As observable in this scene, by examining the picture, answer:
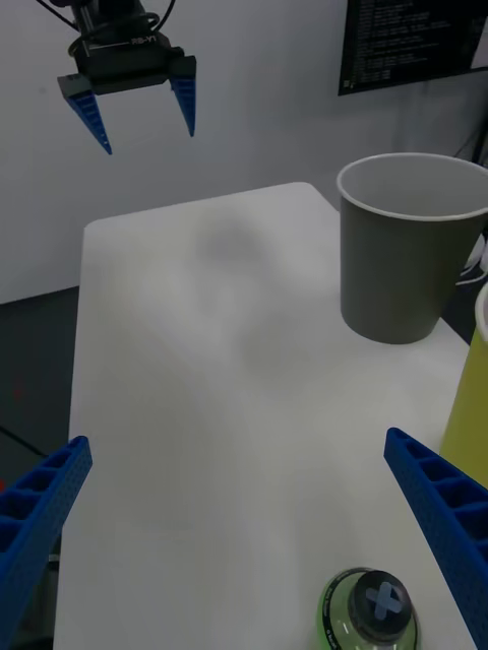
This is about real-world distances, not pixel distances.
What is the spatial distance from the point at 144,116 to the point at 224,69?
0.361 metres

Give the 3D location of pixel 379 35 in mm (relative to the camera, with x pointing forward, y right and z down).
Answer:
(1374, 487, -1023)

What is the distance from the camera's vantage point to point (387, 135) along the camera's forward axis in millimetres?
1947

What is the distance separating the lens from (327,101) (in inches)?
69.07

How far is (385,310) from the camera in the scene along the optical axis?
57.6cm

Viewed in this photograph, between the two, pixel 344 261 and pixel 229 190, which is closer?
pixel 344 261

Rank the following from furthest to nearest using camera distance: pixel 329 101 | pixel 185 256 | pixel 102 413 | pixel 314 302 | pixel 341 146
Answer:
1. pixel 341 146
2. pixel 329 101
3. pixel 185 256
4. pixel 314 302
5. pixel 102 413

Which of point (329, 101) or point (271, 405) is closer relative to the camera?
point (271, 405)

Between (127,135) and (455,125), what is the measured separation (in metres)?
1.634

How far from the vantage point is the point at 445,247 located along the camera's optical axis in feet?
1.584

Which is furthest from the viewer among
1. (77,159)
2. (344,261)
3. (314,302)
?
(77,159)

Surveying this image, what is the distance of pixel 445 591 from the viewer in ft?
1.246

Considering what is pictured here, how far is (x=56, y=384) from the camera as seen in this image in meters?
1.556

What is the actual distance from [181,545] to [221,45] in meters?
1.696

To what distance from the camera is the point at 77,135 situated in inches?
61.04

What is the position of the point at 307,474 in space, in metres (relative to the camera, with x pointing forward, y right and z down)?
(0.478, 0.081, 0.176)

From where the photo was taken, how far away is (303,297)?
0.726 meters

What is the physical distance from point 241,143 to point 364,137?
0.624 metres

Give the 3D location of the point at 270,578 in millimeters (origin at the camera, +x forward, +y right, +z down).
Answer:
(399, 31, 252)

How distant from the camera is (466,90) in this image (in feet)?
6.271

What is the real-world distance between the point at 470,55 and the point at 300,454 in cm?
177.8

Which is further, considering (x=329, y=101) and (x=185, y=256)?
(x=329, y=101)

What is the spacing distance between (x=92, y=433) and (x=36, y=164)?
1441mm
